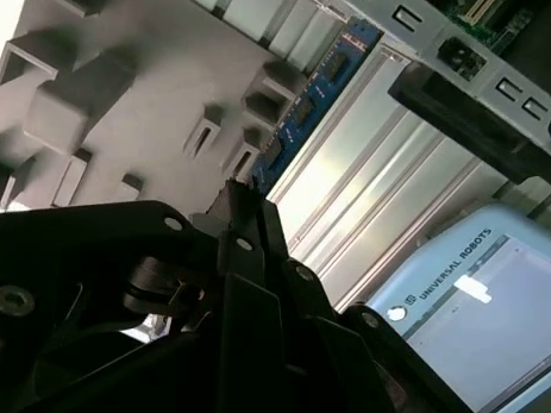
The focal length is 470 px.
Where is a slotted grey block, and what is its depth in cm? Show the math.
Pixel: (41, 49)
Opposite edges: (0, 60), (74, 51)
Span in pixels = sqrt((74 - 0)^2 + (60 - 51)^2) = 75 px
True span: about 5.5 cm
Distance = focal length * true span / span in pixels = 470 * 5.5 / 75 = 34.5 cm
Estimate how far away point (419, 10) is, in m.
0.18
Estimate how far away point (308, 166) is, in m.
0.39
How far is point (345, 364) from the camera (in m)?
0.09
